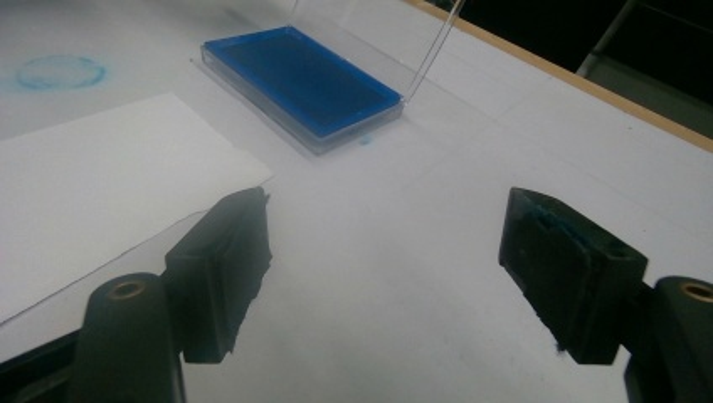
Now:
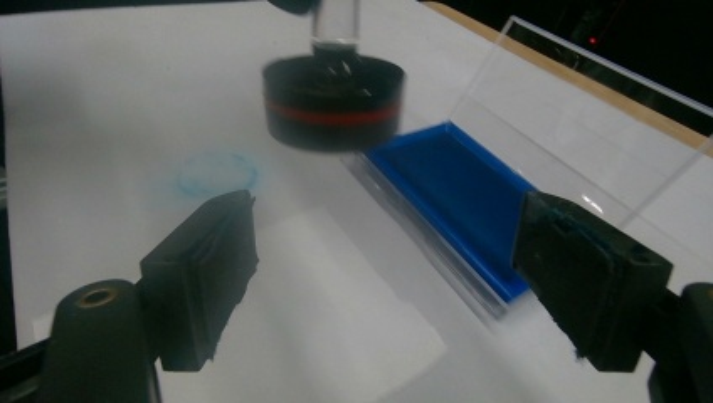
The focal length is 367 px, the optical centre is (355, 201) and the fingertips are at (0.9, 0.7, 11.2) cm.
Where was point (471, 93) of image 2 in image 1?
[302, 4]
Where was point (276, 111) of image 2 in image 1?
out of view
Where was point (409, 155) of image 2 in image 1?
[252, 50]
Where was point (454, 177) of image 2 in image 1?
[290, 63]
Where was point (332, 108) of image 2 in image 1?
out of view
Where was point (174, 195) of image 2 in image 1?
[13, 89]
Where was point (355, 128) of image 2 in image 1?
out of view
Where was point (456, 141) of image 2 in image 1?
[296, 40]
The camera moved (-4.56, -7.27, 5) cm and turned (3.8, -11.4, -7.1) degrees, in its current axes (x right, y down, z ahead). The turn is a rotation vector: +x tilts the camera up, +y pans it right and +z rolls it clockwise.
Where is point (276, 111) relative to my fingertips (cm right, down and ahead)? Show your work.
In image 1: out of view, so can't triangulate
Depth ~ 12.8 cm
Right of the camera = (x - centre x) * depth / focal length = (276 - 355) * 12.8 / 367 = -2.8 cm
Down from the camera = (y - centre y) * depth / focal length = (111 - 201) * 12.8 / 367 = -3.1 cm
Offset = (right, down, depth) - fingertips = (-2.8, -3.1, 12.8) - (0.9, 0.7, 11.2) = (-3.7, -3.8, 1.6) cm
Between the fingers? no
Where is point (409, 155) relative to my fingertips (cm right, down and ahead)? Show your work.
In image 1: (252, 50)
Lens distortion: small
With the camera's turn undone = (252, 50) rotated by (-3.8, 11.4, 7.1) degrees = (346, 75)
Parallax in y = 75 - 155 = -80 px
Pixels from centre = 75 - 201 = -126 px
Depth = (focal length * move down - pixels from centre * move ahead) / parallax = (367 * (-7.27) - (-126) * 5) / (-80) = (-2668.09 - (-630)) / (-80) = -2038.09 / (-80) = 25.5 cm
Right of the camera = (x - centre x) * depth / focal length = (409 - 355) * 25.5 / 367 = 3.8 cm
Down from the camera = (y - centre y) * depth / focal length = (155 - 201) * 25.5 / 367 = -3.2 cm
Offset = (right, down, depth) - fingertips = (3.8, -3.2, 25.5) - (0.9, 0.7, 11.2) = (2.9, -3.9, 14.3) cm
Between the fingers? no
